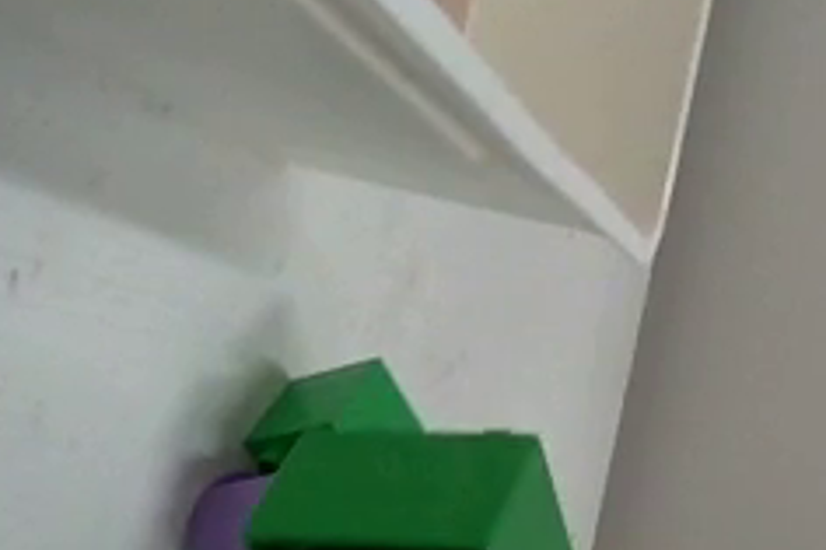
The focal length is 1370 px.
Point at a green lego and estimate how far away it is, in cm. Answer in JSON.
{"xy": [351, 397], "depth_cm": 34.6}
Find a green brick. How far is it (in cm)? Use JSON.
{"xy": [407, 527], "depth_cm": 14.7}
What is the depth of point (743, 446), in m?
0.795
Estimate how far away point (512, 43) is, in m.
0.341
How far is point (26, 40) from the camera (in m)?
0.244
